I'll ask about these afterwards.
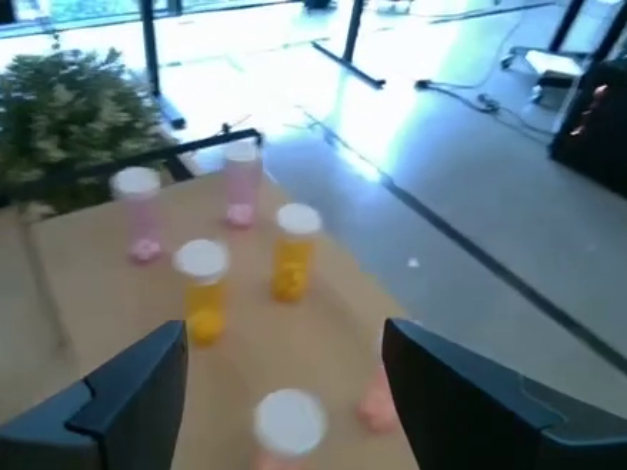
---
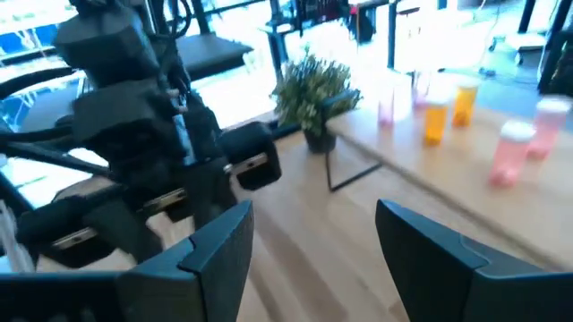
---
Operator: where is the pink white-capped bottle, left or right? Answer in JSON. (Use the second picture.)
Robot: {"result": "right"}
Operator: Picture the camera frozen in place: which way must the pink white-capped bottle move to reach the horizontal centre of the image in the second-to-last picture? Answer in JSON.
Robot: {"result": "right"}
